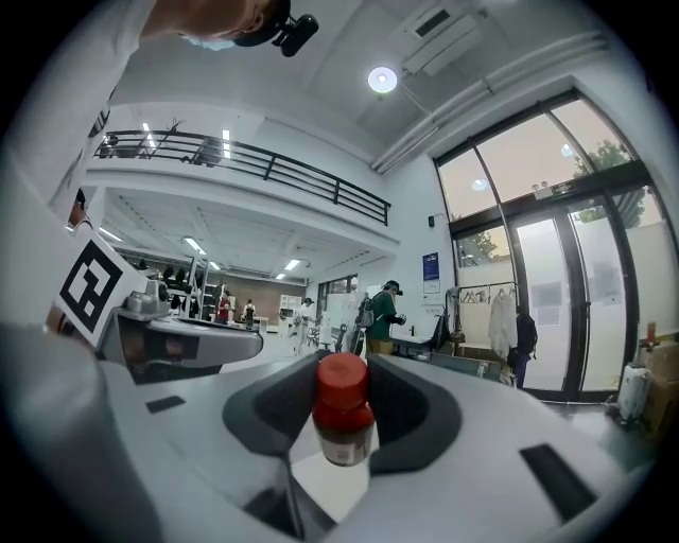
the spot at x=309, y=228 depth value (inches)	98.1
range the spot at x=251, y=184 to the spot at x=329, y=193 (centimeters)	146.9
